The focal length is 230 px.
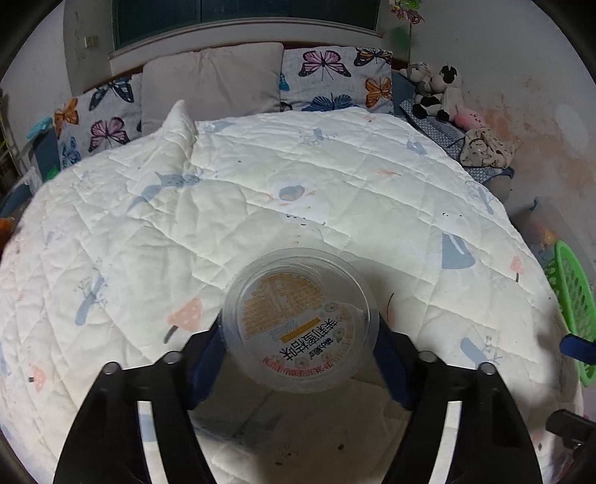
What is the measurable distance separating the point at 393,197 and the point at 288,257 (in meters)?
0.140

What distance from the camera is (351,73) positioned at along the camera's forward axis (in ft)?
2.362

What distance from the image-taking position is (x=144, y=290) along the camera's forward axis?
126mm

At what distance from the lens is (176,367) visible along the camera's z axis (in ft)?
0.219

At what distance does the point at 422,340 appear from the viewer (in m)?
0.120

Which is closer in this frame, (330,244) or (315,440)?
(315,440)

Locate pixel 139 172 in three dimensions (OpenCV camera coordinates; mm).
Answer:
(-171, -88, 196)

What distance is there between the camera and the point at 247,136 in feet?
0.838

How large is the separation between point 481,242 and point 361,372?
181 millimetres

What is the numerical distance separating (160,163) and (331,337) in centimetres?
22.1

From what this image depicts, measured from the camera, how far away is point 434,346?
0.117m

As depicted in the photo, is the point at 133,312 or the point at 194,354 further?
the point at 133,312

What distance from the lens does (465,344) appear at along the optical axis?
11.7 cm

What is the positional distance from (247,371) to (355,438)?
70 mm

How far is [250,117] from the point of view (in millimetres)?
298

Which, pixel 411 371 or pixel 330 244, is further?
pixel 330 244

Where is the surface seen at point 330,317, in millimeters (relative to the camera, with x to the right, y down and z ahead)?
(15, 28, 99)

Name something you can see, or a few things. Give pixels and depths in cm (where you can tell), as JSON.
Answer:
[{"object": "plain grey pillow", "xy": [212, 82], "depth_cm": 63.6}, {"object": "white quilt", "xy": [261, 186], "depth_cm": 19.5}, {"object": "crumpled patterned cloth", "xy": [484, 147]}]
